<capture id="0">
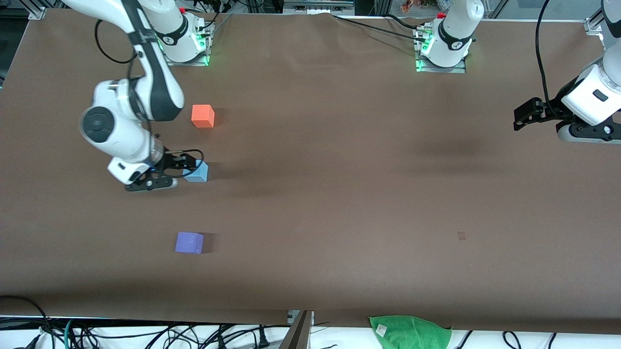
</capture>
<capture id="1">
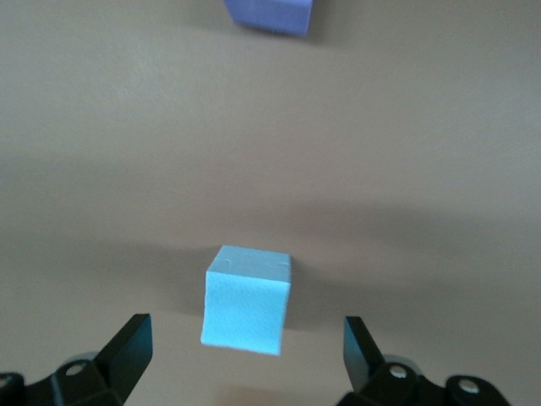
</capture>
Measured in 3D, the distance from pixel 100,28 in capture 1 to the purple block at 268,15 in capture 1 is 14.0 cm.
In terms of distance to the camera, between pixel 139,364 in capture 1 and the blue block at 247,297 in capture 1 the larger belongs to the blue block at 247,297 in capture 1.
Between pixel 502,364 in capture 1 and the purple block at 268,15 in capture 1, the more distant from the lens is pixel 502,364 in capture 1.
